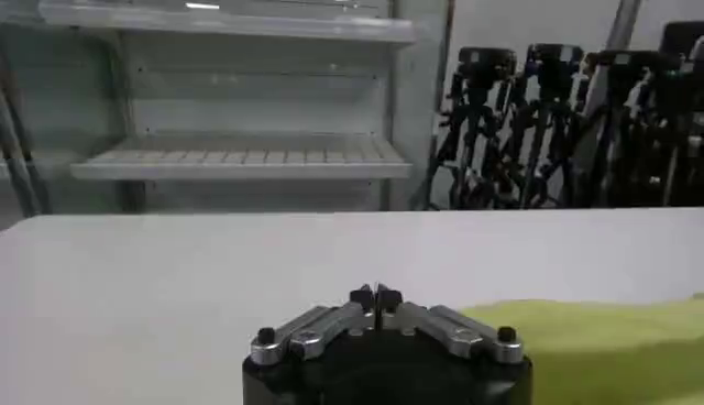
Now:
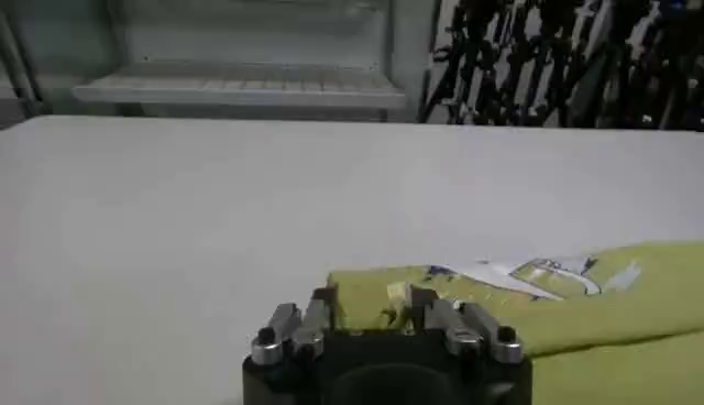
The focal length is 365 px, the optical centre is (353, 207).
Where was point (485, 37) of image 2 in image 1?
[486, 104]
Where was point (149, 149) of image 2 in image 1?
[142, 258]
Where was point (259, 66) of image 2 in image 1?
[260, 135]
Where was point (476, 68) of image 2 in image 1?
[479, 135]
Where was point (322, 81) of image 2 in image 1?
[325, 150]
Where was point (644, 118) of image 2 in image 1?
[651, 179]
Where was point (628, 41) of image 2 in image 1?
[626, 104]
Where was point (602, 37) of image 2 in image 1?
[600, 99]
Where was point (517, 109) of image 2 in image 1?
[521, 169]
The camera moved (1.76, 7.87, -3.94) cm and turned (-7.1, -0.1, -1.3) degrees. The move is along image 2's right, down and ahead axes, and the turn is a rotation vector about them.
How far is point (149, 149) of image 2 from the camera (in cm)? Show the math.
In image 1: (142, 258)
Lens distortion: small
With the camera's turn undone = (142, 258) rotated by (7.1, 0.1, 1.3) degrees = (144, 208)
Shift in y = 208 - 149 = 59 px
Pixels from centre = 208 - 207 = 1 px
Depth = (focal length * move down - pixels from centre * move ahead) / shift = (365 * 7.87 - 1 * (-3.94)) / 59 = (2872.55 - (-3.94)) / 59 = 2876.49 / 59 = 48.8 cm
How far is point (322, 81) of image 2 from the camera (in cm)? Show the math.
In image 1: (325, 150)
Lens distortion: small
With the camera's turn undone = (325, 150) rotated by (7.1, 0.1, 1.3) degrees = (327, 102)
Shift in y = 102 - 81 = 21 px
Pixels from centre = 102 - 207 = -105 px
Depth = (focal length * move down - pixels from centre * move ahead) / shift = (365 * 7.87 - (-105) * (-3.94)) / 21 = (2872.55 - 413.7) / 21 = 2458.85 / 21 = 117.1 cm
